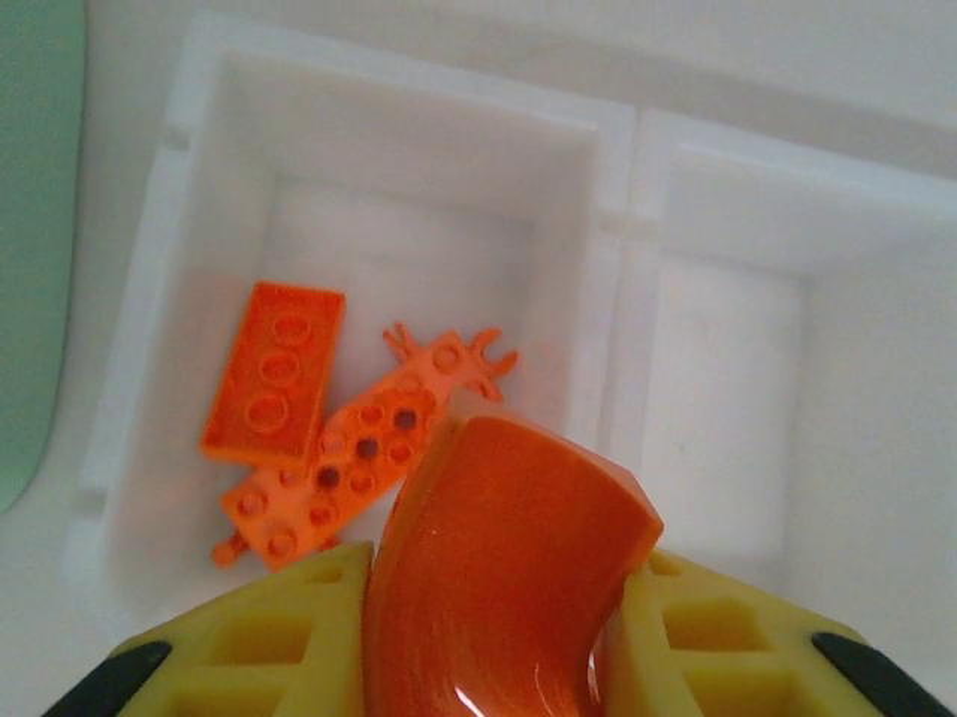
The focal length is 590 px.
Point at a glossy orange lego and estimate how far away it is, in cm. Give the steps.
Position in the image: (263, 421)
Endpoints: (228, 365), (324, 386)
Size in the image = √((324 − 228)² + (386 − 365)²) = 98 px
Actual size ≈ 3.1 cm
Distance = focal length × actual size / size in the image = 590 × 3.1 / 98 = 18.7 cm
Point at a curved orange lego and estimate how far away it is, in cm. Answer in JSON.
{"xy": [516, 531], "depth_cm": 7.4}
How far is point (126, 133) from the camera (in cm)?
21.5
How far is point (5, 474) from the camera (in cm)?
18.4
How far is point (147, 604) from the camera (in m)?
0.155
